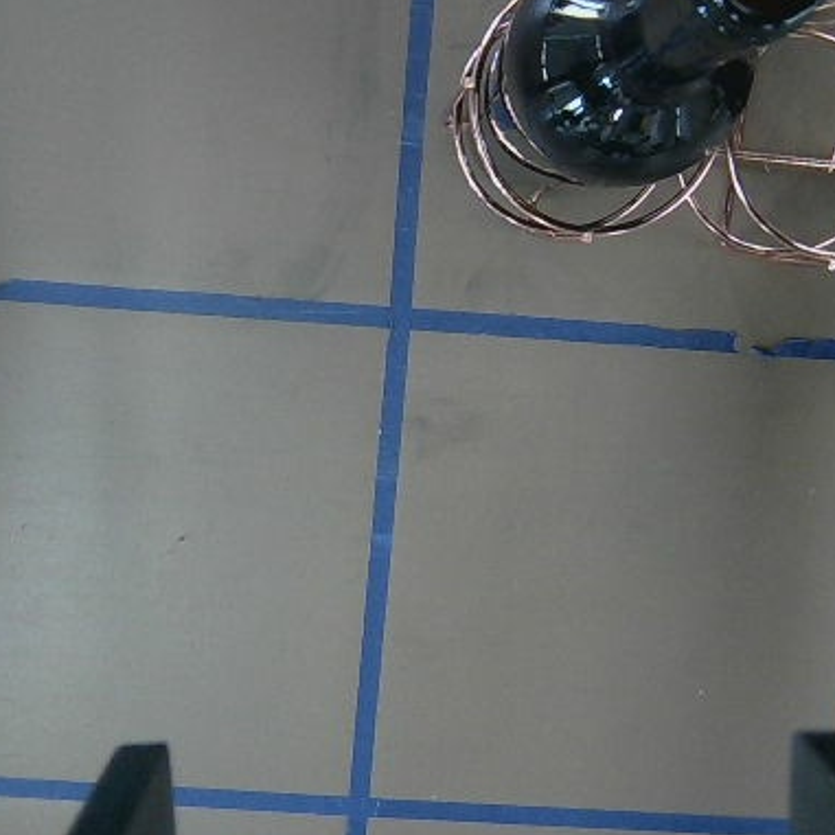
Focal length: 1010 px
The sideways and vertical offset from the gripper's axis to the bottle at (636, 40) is 5cm to the right and 13cm up.
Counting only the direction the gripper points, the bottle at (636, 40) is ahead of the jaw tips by 10cm.
